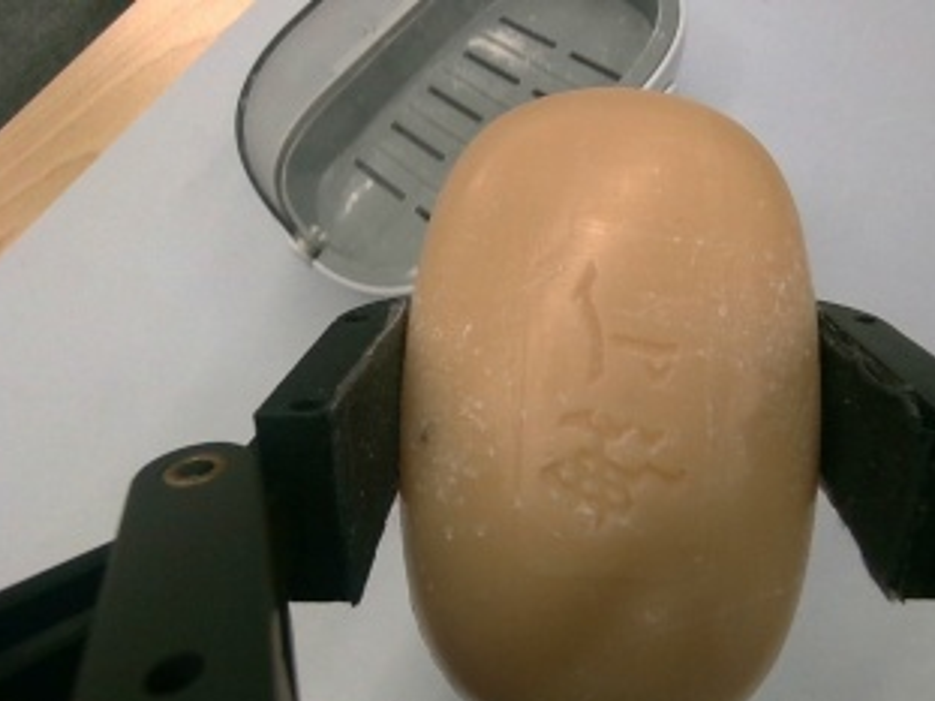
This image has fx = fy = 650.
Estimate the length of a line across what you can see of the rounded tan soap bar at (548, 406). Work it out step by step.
Real size ≈ 5.8 cm
Endpoints: (404, 406), (816, 406)
Size in the image = 816 − 404 = 412 px
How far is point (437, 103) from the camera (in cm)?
20.4
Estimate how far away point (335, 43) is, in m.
0.186
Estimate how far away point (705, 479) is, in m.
0.081
